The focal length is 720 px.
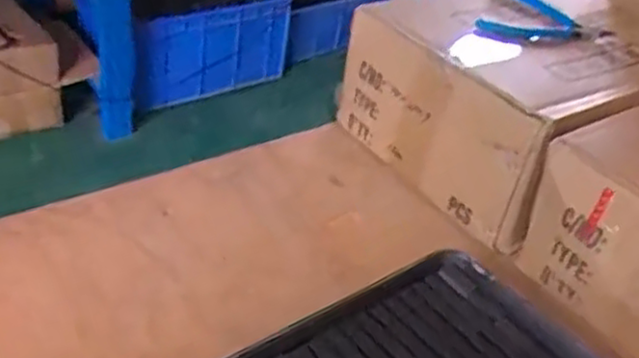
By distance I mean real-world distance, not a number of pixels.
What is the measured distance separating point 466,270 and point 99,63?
5.934ft

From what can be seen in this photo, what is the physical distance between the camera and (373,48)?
2.297 ft

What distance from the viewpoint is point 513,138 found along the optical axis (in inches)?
23.26

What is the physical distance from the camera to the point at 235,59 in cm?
218.9

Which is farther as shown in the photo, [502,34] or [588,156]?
[502,34]

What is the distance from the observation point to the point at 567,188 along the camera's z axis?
1.793ft

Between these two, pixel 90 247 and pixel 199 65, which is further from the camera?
pixel 199 65

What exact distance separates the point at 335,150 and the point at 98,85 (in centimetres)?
151.5

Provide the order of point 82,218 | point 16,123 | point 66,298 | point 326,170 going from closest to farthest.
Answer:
point 66,298, point 82,218, point 326,170, point 16,123

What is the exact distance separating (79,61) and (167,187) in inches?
63.17

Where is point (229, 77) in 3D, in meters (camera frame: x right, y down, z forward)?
(-0.279, -0.318, 2.249)

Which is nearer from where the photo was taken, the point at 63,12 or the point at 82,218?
the point at 82,218

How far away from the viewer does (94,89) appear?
81.53 inches

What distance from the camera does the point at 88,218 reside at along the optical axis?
609 millimetres

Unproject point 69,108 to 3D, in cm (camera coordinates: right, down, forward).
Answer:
(-69.6, -19.8, 203.5)

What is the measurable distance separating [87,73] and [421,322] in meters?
1.78

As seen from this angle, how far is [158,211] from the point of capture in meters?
0.64

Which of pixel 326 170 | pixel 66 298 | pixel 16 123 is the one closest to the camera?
pixel 66 298

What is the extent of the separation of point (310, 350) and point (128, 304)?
0.14 metres

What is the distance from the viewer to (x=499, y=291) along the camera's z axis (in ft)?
1.88

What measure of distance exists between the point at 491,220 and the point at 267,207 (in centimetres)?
20.0

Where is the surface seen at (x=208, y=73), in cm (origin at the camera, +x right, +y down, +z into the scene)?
(-33.4, -31.9, 218.0)

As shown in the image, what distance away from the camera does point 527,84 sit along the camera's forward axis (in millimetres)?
640
